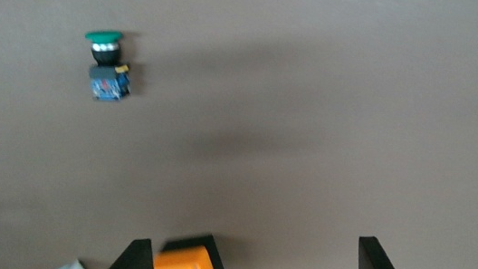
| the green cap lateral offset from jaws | 190 millimeters left |
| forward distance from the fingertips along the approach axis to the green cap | 251 millimeters |
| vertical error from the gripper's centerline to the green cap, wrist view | 122 millimeters up |
